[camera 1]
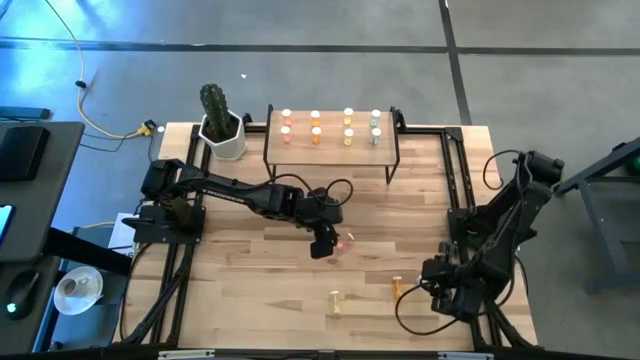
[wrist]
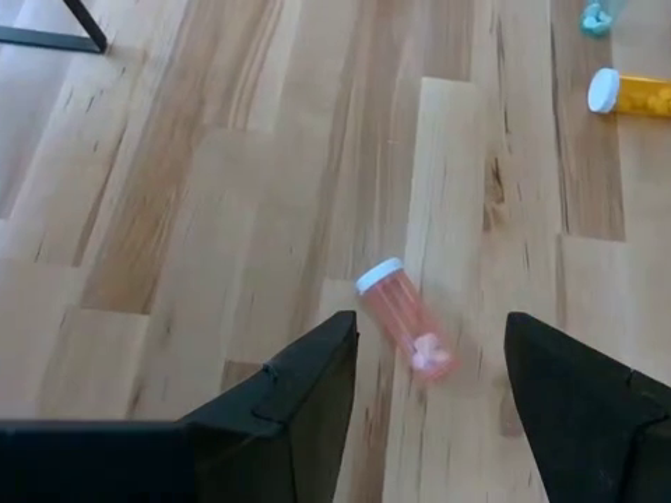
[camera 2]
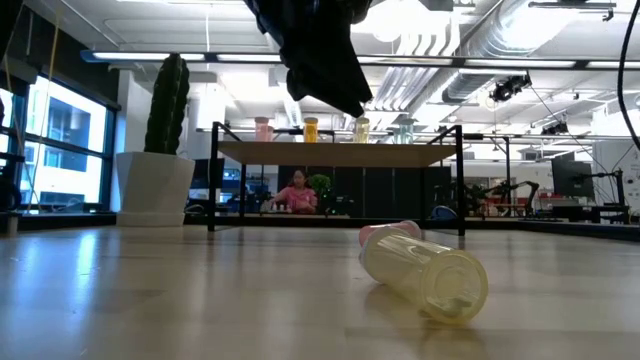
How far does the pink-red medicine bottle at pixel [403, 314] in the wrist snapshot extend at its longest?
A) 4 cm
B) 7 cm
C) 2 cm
B)
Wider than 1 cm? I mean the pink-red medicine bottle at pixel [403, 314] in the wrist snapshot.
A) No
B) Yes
B)
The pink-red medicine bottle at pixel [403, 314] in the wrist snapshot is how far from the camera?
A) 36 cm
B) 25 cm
B)
